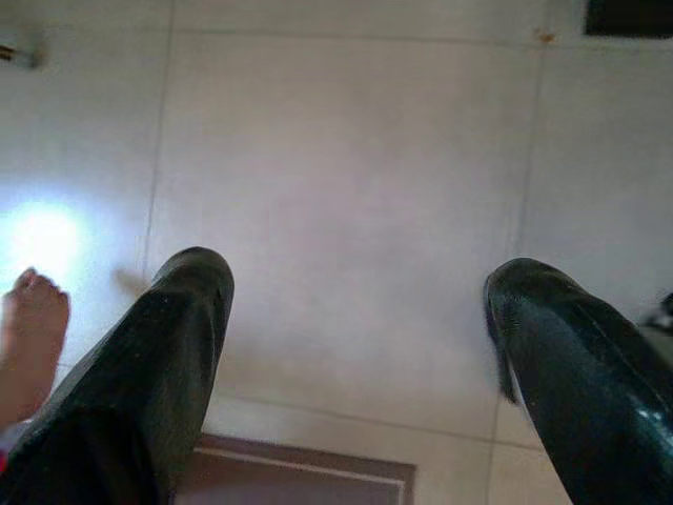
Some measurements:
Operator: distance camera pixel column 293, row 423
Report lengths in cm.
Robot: 64.2
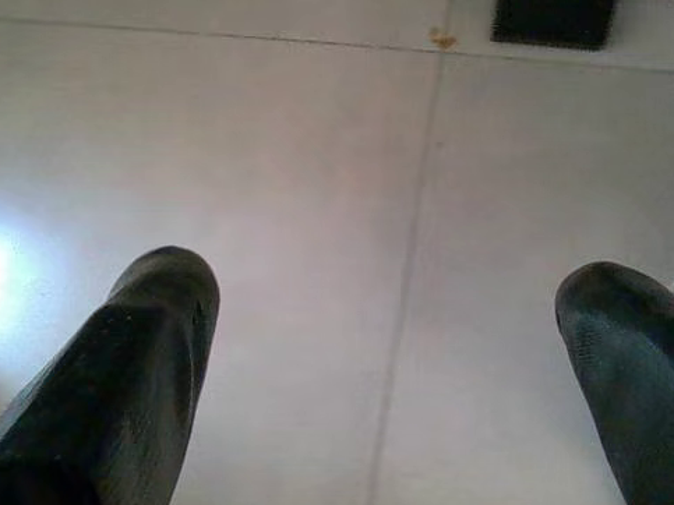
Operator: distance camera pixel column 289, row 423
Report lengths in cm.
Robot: 56.2
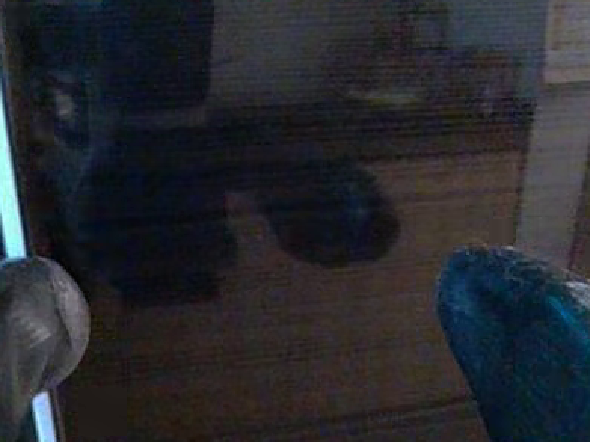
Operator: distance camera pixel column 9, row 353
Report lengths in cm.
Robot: 7.1
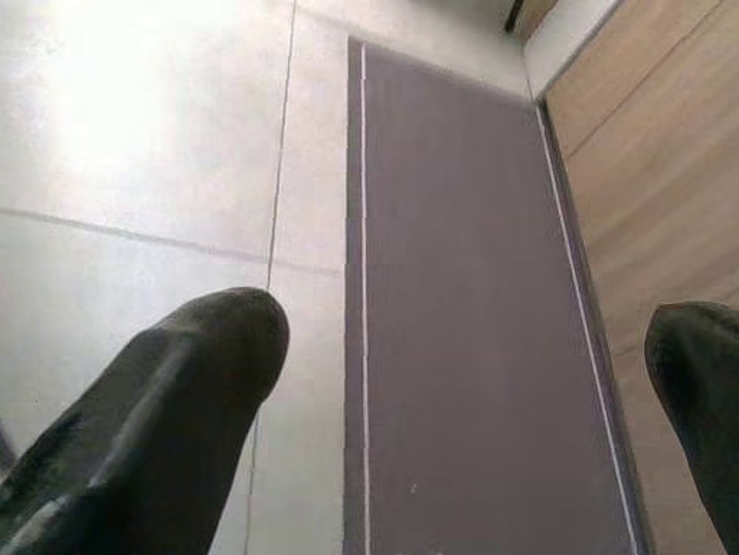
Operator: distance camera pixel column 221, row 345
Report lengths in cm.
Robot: 8.2
